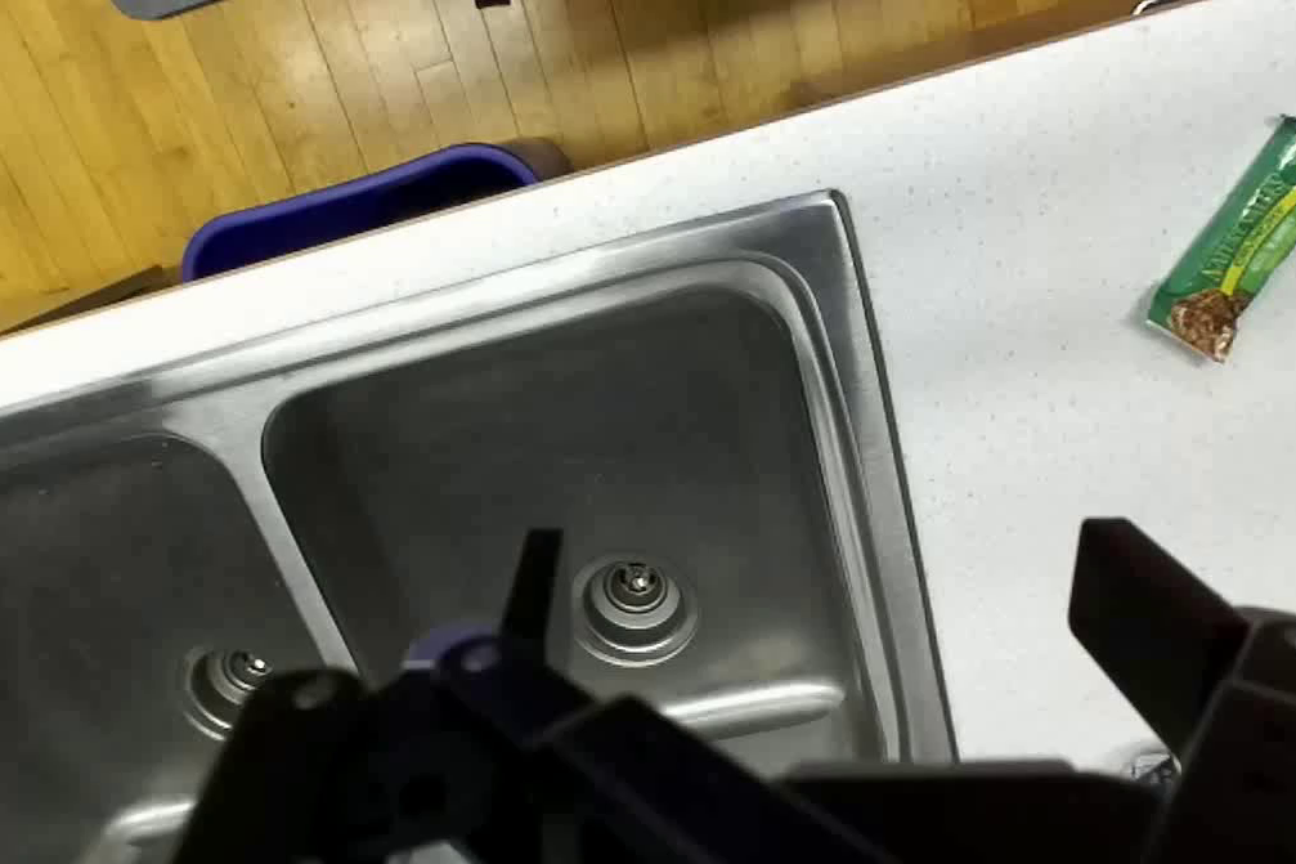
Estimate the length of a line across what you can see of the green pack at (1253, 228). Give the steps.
Actual size ≈ 4.3 cm
Opposite edges: (1223, 205), (1287, 254)
Size in pixels = √((1287 − 1223)² + (254 − 205)²) = 81 px
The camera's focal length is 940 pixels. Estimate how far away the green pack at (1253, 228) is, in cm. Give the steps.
Depth = focal length × actual size ÷ size in pixels = 940 × 4.3 ÷ 81 = 49.9 cm
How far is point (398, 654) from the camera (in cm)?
75.9
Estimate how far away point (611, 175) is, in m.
0.537
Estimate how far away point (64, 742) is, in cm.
88.2
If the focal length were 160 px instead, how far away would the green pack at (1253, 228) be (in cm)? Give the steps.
Depth = focal length × actual size ÷ size in pixels = 160 × 4.3 ÷ 81 = 8.5 cm
